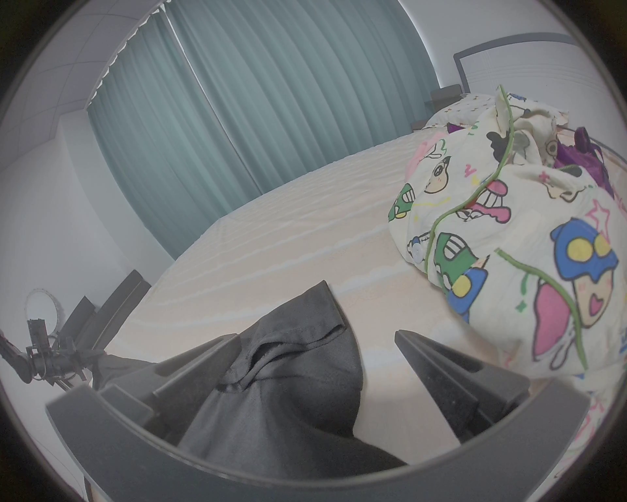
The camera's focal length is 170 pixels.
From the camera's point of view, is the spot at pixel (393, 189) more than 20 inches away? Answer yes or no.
No
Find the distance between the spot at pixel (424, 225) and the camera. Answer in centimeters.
11.7 centimeters.
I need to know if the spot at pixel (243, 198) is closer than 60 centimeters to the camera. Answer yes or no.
No
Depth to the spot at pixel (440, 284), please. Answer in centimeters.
About 9.5 centimeters.
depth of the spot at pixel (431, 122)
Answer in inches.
Depth: 26.4 inches.
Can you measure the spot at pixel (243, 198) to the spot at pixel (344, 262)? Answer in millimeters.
Around 1490 millimeters, point to point.
